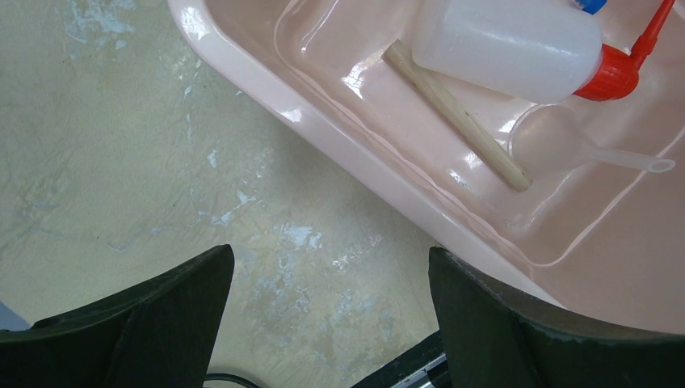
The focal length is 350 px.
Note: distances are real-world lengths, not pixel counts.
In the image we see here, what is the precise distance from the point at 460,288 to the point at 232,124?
21.1cm

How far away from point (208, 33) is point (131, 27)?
178mm

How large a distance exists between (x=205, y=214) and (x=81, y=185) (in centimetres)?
9.5

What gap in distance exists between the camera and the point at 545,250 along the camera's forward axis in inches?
10.80

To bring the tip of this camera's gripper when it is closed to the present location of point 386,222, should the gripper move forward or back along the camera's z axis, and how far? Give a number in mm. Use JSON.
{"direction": "forward", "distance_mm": 138}

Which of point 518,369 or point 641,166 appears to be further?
point 641,166

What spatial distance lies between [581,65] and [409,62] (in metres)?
0.107

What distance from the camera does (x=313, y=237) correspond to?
286mm

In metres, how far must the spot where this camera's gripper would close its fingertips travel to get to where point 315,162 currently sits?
0.133

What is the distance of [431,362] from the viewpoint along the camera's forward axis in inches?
12.84

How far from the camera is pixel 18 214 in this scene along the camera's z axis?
0.267 m

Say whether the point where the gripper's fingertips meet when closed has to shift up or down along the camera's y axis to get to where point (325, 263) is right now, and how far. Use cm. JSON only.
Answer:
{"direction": "down", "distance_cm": 3.3}

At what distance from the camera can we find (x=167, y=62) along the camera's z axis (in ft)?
0.808

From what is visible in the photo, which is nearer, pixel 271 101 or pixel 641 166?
pixel 271 101

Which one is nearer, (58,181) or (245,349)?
(58,181)

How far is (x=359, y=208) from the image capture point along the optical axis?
0.282 m

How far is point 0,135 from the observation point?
0.252 meters

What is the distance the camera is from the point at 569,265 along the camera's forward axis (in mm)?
252

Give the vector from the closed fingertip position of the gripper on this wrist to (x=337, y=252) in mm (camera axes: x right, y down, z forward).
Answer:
(-1, 23, 143)

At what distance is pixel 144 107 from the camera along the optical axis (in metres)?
0.253

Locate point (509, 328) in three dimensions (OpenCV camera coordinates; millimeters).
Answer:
(36, 29, 76)

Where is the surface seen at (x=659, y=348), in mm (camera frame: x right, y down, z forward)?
(39, 19, 43)

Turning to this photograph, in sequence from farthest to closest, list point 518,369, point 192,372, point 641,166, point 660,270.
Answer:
1. point 641,166
2. point 660,270
3. point 192,372
4. point 518,369

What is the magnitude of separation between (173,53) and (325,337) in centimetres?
25.8

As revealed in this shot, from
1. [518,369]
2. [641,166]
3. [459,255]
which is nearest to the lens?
[518,369]

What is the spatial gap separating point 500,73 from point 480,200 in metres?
0.103

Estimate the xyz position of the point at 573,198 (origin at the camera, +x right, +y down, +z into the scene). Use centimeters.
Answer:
(18.3, 0.2, 27.8)
